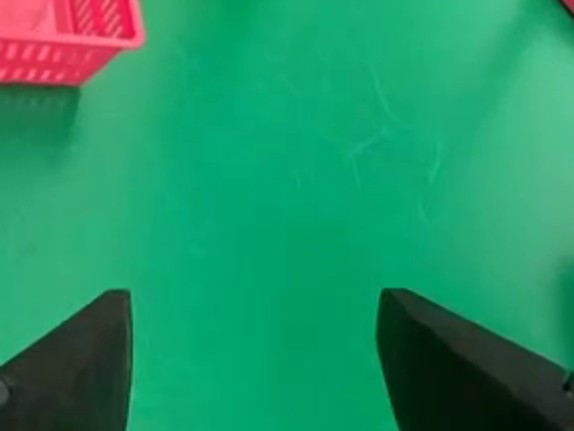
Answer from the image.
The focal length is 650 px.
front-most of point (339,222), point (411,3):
point (339,222)
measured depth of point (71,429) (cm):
6.8
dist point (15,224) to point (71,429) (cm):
23.6
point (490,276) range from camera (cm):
42.2
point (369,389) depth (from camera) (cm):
34.6
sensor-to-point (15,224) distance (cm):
28.2
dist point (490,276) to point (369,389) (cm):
12.2
